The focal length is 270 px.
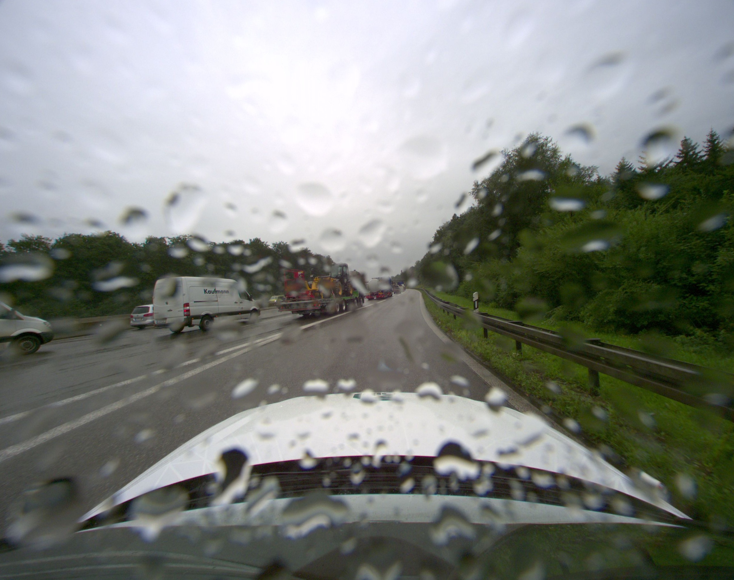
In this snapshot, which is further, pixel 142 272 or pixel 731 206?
pixel 142 272

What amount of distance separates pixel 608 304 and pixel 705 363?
338 cm

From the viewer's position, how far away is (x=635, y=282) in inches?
305

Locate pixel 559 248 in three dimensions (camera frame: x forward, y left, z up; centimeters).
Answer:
(1074, -734, 152)

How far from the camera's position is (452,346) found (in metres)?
7.04

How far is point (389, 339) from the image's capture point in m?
8.20

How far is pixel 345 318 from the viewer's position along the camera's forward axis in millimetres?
14562

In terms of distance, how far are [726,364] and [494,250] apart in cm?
2822

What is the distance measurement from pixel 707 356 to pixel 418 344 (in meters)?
5.74

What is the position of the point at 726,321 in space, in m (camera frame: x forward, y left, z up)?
(6.80, -8.77, -0.80)

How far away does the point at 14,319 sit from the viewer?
9658 mm

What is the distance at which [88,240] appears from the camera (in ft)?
250

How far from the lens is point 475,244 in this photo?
1169 inches

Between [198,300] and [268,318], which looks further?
[268,318]

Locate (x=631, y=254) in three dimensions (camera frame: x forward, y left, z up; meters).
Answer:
(8.83, -8.33, 1.07)

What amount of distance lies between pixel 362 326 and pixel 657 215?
38.3 feet

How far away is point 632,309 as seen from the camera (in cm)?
824

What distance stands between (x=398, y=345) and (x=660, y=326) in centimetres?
777

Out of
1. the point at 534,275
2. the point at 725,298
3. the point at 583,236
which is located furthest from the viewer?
the point at 534,275

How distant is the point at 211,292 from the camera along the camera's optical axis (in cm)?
1378

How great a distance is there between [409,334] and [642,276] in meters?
7.54

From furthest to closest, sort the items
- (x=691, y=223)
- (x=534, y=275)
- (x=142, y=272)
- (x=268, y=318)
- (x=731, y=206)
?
(x=142, y=272) > (x=268, y=318) > (x=534, y=275) > (x=691, y=223) > (x=731, y=206)

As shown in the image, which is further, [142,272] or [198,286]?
[142,272]
